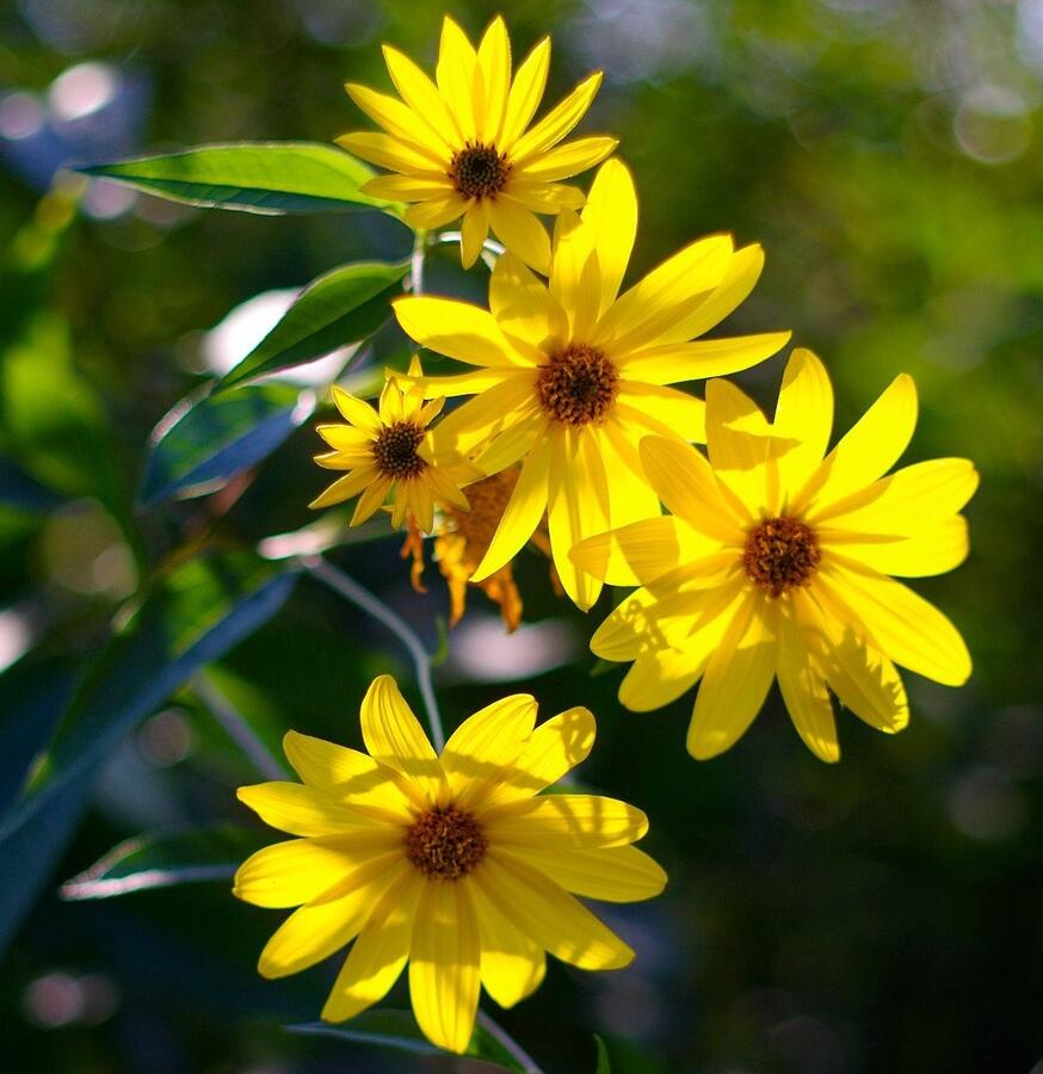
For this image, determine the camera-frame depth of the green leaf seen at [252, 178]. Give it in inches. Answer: 13.1
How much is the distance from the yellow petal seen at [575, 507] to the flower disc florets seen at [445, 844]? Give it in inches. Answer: 2.5
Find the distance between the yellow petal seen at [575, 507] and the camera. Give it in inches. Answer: 12.4
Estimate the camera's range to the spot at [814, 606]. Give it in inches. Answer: 12.7
